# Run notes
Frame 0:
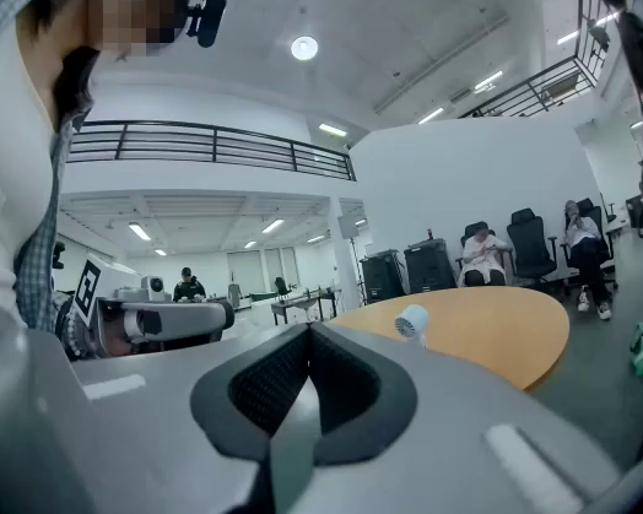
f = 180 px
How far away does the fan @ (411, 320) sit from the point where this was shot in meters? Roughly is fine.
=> about 0.3 m
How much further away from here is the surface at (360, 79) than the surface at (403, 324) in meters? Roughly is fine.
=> about 3.0 m
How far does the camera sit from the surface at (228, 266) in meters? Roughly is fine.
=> about 5.8 m
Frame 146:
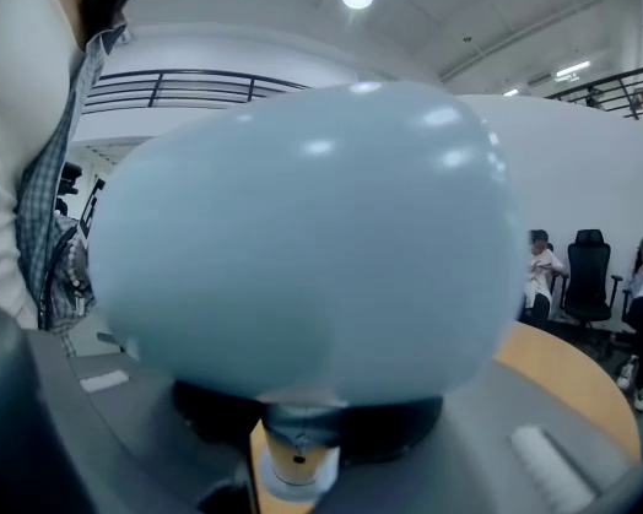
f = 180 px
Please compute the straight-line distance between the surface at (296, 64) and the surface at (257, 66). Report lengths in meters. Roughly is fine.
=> about 0.7 m
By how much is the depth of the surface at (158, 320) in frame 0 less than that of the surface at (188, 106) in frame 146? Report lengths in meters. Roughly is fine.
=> 1.5 m
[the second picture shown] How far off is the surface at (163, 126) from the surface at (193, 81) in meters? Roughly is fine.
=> about 0.9 m
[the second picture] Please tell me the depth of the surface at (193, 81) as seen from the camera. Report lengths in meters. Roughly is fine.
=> about 1.6 m
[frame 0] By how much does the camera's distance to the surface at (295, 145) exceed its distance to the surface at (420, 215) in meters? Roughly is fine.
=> about 0.4 m
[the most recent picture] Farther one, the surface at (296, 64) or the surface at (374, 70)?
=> the surface at (374, 70)
